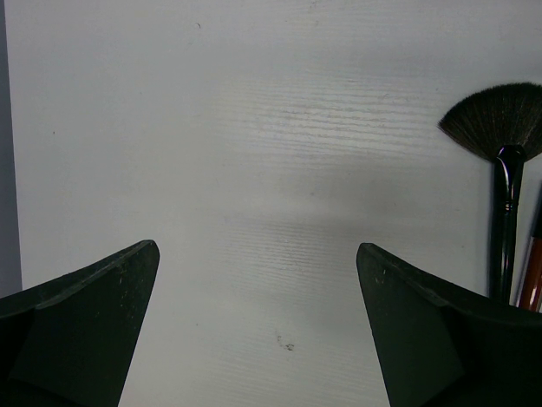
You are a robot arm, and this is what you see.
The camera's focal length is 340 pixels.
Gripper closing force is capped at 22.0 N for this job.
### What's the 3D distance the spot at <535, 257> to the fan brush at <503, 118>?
94 millimeters

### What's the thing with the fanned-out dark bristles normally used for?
It's normally used for sweeping on or brushing away makeup powder, or for blending paint.

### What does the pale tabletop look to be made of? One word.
Wood

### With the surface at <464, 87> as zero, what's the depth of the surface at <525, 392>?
-168 millimeters

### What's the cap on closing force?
22.0 N

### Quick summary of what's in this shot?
A mostly bare white tabletop seen between two dark gripper fingers, with a black fan brush and part of a reddish-brown and black stick-like item at the right edge.

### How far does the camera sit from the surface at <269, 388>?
291 millimeters

